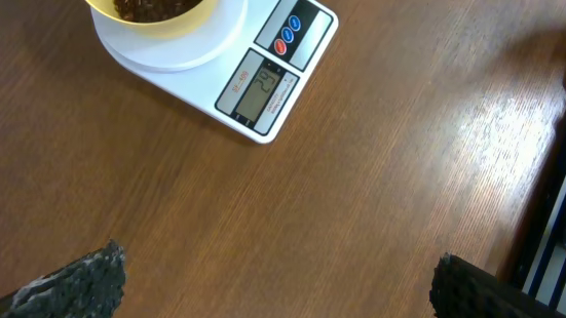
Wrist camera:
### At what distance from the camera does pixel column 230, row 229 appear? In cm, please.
Around 31 cm

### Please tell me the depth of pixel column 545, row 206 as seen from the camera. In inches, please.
Around 12 in

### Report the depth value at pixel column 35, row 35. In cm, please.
Around 33 cm

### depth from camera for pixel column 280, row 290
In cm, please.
Around 30 cm

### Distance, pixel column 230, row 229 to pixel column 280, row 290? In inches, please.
Around 3 in

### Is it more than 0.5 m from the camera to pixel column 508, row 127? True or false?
False

